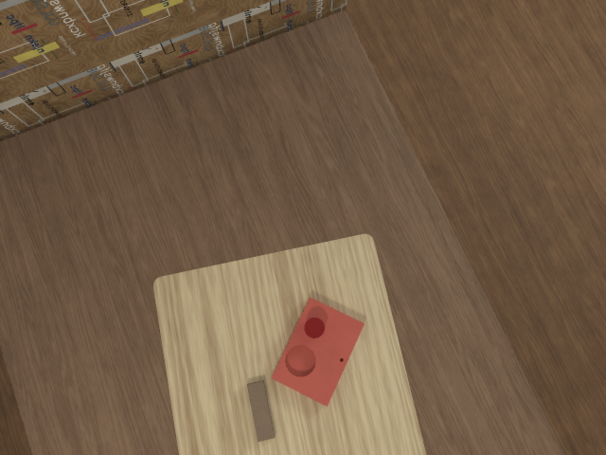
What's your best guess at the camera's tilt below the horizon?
78 deg.

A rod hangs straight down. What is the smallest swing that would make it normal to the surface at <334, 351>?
0 deg.

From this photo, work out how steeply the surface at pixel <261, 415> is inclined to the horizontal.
0 deg.

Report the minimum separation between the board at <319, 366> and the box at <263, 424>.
12mm.

